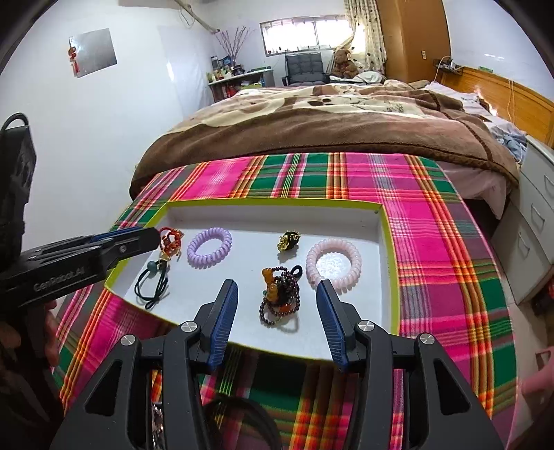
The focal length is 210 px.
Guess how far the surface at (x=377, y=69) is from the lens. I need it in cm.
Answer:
181.1 centimetres.
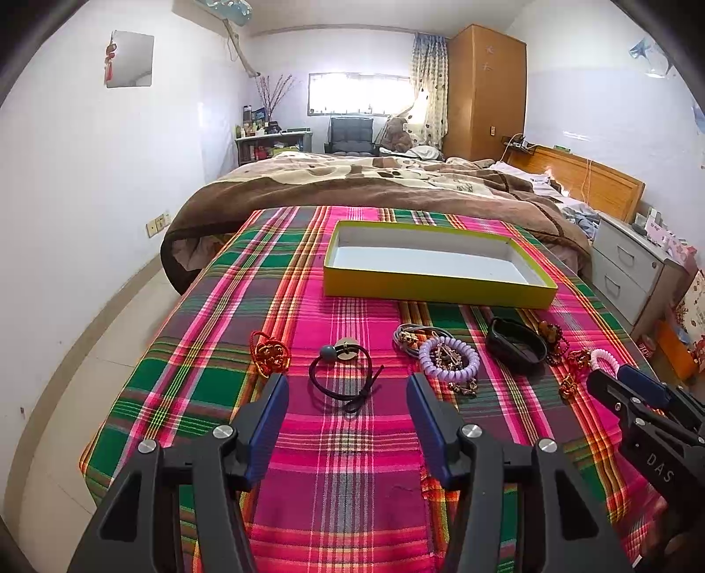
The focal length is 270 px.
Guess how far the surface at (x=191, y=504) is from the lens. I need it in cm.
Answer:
10.7 centimetres.
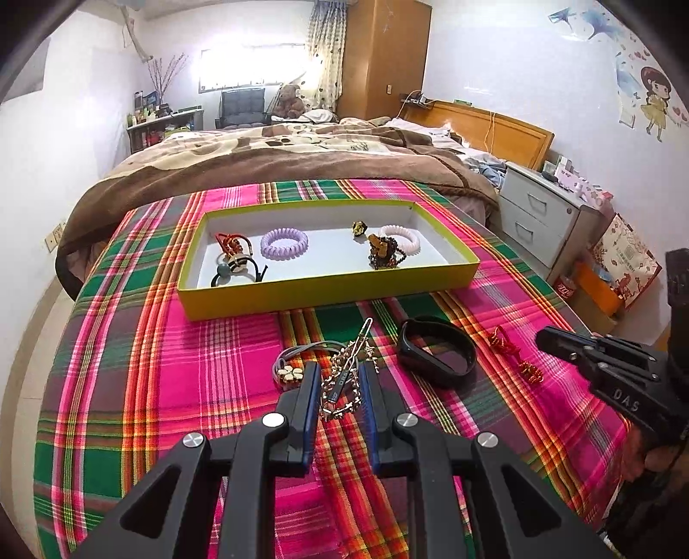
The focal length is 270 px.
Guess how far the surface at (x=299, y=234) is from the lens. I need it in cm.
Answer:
28.9 centimetres.
